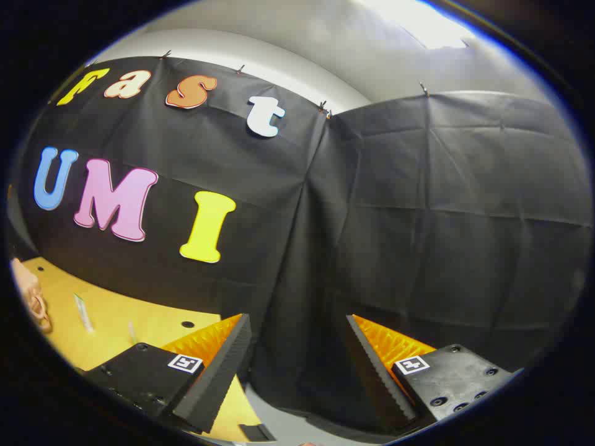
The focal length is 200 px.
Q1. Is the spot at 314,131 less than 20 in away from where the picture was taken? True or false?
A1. false

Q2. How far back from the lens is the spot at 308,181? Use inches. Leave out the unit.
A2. 33.7

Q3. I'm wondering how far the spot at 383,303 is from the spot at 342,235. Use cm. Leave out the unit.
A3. 39.4

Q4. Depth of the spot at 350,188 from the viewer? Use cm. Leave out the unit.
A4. 93.9

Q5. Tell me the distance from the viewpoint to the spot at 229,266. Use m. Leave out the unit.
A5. 0.718

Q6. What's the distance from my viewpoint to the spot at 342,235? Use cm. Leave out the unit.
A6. 90.6

